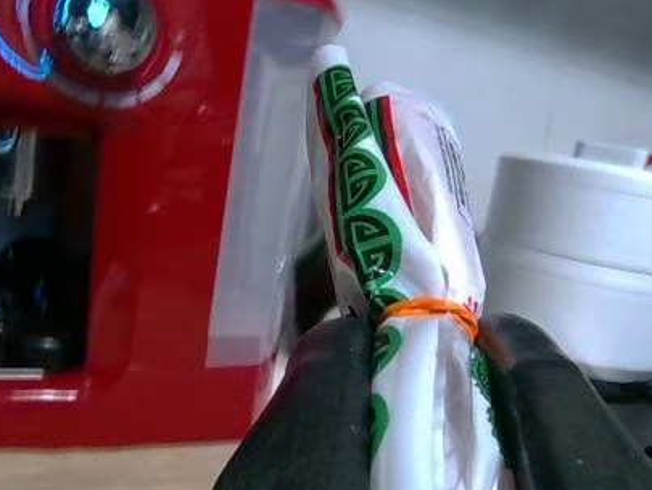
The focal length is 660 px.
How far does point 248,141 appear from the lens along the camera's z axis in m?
0.35

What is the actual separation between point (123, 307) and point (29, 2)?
0.14m

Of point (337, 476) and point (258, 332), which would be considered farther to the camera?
point (258, 332)

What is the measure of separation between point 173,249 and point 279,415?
0.28 metres

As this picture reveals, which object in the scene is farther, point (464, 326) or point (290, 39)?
point (290, 39)

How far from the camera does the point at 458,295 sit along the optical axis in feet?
0.28

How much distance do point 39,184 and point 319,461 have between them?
349 mm

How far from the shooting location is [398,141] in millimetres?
102

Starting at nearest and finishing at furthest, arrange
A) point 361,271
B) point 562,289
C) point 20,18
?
1. point 361,271
2. point 20,18
3. point 562,289

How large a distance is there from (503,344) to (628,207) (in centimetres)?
43.9

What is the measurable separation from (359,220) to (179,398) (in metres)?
0.29

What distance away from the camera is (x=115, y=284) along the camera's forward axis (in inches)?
12.99

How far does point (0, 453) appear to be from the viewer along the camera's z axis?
31.0 centimetres

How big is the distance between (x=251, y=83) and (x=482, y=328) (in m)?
0.28

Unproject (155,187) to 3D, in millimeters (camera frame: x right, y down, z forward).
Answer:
(-82, -27, 329)

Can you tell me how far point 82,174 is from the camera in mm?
334

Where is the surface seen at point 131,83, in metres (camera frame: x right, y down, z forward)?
(-0.088, -0.073, 0.310)

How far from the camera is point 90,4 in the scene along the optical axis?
293 mm

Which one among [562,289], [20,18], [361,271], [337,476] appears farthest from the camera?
[562,289]

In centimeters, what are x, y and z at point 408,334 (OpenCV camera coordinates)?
(1.0, 1.1, 7.7)

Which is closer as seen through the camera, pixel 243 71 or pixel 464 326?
pixel 464 326

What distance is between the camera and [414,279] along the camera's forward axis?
0.09 m

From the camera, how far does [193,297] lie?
0.35 meters
